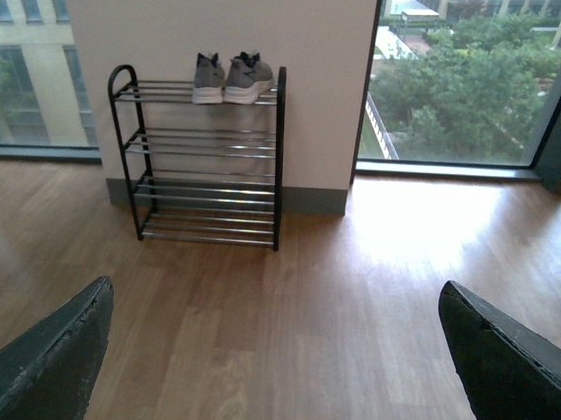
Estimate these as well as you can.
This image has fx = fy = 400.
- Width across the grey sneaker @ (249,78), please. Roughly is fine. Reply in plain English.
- About 127 mm.
